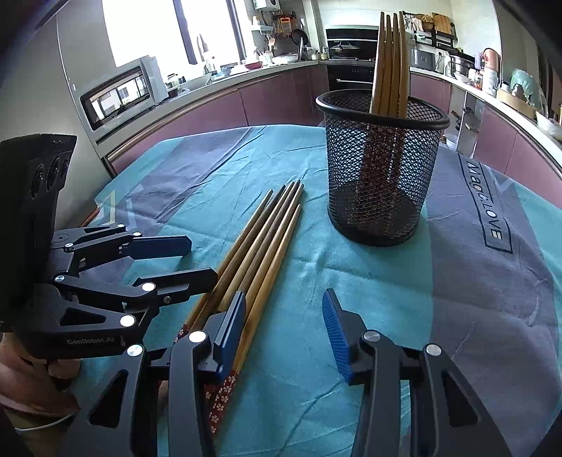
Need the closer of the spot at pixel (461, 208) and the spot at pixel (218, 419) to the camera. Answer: The spot at pixel (218, 419).
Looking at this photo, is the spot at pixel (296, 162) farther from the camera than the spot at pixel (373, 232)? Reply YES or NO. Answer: YES.
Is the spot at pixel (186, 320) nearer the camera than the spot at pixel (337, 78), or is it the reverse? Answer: The spot at pixel (186, 320).
